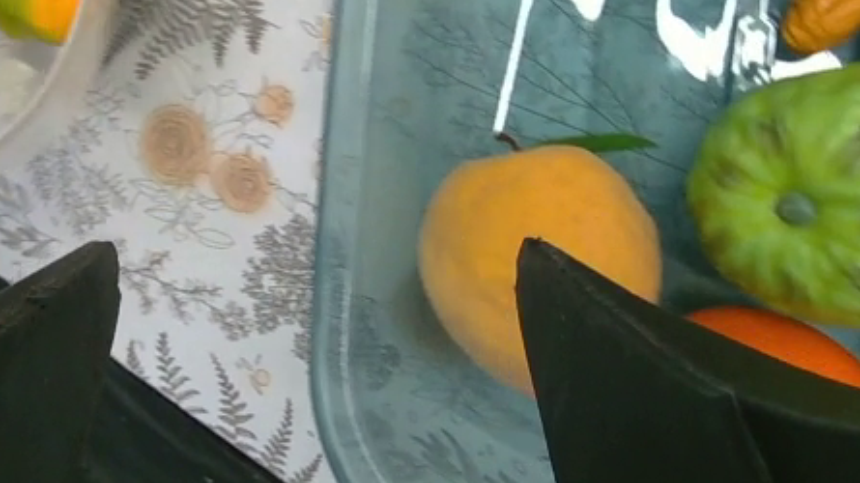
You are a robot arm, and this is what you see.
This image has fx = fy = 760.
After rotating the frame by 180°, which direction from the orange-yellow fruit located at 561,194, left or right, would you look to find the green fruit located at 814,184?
left
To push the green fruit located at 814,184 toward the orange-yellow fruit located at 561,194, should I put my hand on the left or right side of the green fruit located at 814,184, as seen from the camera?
right
